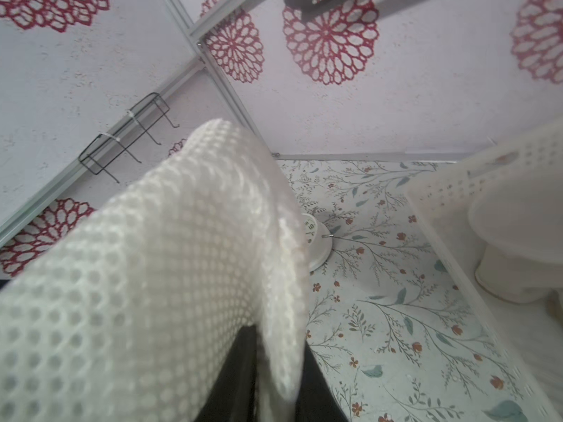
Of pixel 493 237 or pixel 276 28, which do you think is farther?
pixel 276 28

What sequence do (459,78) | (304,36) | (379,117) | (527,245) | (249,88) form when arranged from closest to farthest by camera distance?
(527,245) → (459,78) → (304,36) → (379,117) → (249,88)

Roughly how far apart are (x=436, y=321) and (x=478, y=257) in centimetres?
10.9

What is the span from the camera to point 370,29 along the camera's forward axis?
44.2cm

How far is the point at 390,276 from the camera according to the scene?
1.331 feet

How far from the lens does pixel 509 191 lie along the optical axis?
14.88 inches

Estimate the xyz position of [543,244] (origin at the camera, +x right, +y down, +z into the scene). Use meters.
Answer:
(0.318, 0.038, 0.304)

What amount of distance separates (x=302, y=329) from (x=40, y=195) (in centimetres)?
68.0

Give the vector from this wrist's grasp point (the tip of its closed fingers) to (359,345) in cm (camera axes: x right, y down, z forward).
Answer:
(12.1, 14.1, 27.0)

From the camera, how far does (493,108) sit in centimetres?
43.5

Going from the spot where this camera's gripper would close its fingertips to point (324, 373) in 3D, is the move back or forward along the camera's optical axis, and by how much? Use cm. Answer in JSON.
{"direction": "forward", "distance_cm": 26.9}

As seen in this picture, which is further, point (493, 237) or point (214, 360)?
point (493, 237)

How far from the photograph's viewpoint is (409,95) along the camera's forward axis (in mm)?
492

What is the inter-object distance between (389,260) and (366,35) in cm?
39.5

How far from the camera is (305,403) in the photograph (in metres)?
0.064

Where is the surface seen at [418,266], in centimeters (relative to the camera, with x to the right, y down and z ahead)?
(22.0, 8.3, 39.5)

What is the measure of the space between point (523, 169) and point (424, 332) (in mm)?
277

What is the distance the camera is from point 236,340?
83 mm

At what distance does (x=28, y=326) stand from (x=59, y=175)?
0.650 metres

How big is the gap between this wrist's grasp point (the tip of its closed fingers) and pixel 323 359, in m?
0.336

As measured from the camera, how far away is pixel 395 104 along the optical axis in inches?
20.45

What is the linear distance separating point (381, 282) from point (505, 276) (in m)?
0.152

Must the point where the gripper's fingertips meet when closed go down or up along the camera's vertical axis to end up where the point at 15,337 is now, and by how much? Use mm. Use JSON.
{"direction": "up", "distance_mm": 23}

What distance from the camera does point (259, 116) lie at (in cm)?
79.1

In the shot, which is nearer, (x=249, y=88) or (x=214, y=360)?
(x=214, y=360)

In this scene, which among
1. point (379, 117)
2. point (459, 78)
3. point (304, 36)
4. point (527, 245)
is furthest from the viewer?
point (379, 117)

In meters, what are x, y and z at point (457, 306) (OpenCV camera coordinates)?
(0.241, 0.122, 0.339)
